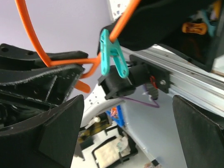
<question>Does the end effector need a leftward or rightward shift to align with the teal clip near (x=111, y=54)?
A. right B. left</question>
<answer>B</answer>
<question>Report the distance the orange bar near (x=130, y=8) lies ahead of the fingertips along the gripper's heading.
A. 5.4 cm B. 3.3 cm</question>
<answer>A</answer>
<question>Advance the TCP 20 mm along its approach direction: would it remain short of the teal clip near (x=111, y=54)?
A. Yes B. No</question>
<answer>A</answer>
